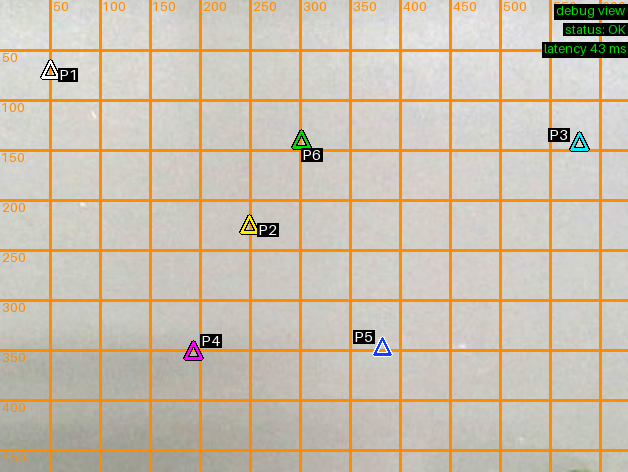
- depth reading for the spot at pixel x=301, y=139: 55.1 centimeters
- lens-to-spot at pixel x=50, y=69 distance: 54.8 centimeters
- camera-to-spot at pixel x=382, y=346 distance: 56.8 centimeters
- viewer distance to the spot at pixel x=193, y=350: 57.1 centimeters
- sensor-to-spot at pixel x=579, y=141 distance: 54.7 centimeters
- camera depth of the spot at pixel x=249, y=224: 55.9 centimeters
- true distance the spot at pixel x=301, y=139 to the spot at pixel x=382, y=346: 16.0 centimeters
